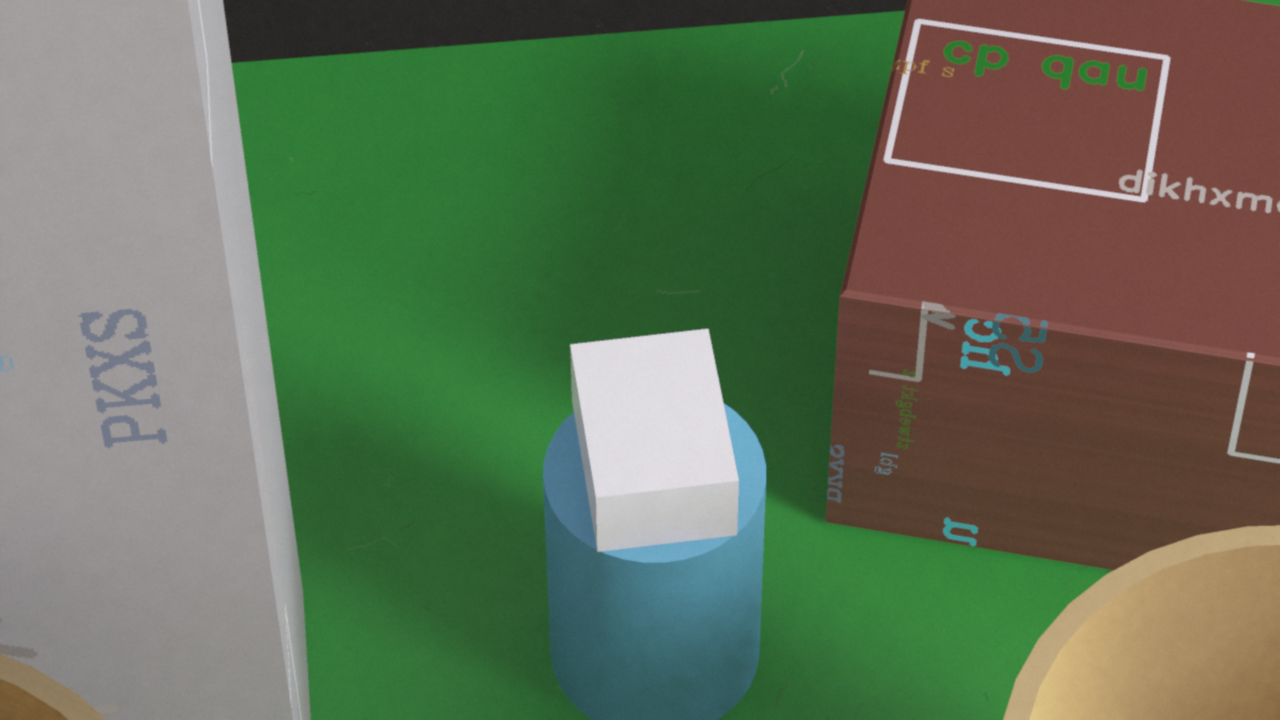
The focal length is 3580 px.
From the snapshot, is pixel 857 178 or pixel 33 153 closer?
pixel 33 153

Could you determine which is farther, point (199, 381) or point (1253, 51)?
point (1253, 51)

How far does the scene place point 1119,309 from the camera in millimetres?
501

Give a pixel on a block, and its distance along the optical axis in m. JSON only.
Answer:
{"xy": [654, 440], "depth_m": 0.486}

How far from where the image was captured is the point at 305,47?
867 mm

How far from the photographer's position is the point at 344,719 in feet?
1.721

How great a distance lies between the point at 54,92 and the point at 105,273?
0.095 feet

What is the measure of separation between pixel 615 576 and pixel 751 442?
0.091ft

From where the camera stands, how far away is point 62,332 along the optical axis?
39.6cm

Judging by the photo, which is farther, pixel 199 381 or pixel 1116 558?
pixel 1116 558

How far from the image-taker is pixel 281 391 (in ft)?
1.847

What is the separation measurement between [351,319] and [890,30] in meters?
0.109

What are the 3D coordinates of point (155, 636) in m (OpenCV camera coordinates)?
(-0.060, 0.034, 0.444)

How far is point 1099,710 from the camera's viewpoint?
454 mm

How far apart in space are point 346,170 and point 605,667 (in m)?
0.119

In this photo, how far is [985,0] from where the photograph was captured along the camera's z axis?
0.538 m

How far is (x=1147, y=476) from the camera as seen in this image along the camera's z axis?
52.0 centimetres

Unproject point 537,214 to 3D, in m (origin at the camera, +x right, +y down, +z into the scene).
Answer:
(-0.017, -0.024, 0.586)
